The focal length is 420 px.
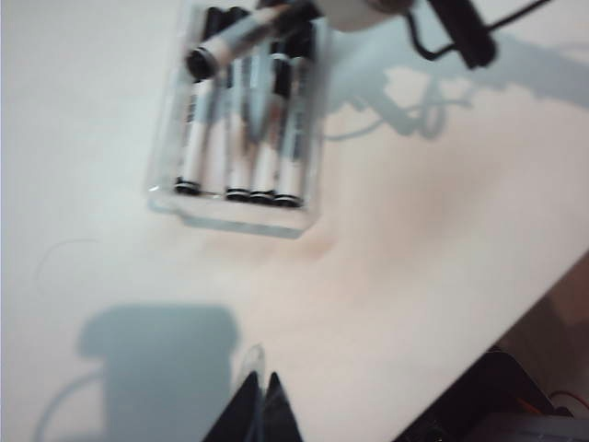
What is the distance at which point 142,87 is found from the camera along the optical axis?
11.38 inches

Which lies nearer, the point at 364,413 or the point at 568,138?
the point at 364,413

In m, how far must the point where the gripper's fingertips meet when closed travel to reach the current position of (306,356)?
0.159

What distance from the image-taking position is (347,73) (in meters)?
0.311

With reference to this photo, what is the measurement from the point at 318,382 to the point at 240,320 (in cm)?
5.8

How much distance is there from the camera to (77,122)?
0.277 meters

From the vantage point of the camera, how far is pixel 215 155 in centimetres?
27.4

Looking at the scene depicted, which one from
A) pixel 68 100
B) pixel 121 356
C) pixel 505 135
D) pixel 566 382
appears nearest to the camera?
pixel 121 356

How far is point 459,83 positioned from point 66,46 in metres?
0.285

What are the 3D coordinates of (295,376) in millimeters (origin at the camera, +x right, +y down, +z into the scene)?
(-4, 90, 244)

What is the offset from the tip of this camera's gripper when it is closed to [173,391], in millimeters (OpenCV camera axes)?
(-63, 57, 140)

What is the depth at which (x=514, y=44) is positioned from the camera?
33.5 cm

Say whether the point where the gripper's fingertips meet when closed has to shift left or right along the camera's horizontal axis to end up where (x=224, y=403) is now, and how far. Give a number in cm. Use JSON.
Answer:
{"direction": "left", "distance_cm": 3.5}

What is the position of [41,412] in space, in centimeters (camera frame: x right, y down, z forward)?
(-14.0, 10.3, 22.5)

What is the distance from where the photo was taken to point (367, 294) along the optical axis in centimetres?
26.3

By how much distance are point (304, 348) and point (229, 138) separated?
0.139 meters

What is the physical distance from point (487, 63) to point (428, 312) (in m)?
0.148

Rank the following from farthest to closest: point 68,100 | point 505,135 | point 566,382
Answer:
point 566,382, point 505,135, point 68,100

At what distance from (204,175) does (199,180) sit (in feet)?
0.034

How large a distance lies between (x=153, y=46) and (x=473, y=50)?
0.216m

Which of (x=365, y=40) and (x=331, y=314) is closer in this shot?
(x=331, y=314)

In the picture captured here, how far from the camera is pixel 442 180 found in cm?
29.3

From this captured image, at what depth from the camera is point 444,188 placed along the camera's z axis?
291 millimetres

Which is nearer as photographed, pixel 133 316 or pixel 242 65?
pixel 133 316

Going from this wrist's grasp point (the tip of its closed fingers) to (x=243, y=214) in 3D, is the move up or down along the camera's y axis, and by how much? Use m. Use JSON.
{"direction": "up", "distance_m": 0.043}

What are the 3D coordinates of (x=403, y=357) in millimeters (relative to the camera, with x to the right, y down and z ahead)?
(61, 82, 254)

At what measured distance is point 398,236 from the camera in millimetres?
277
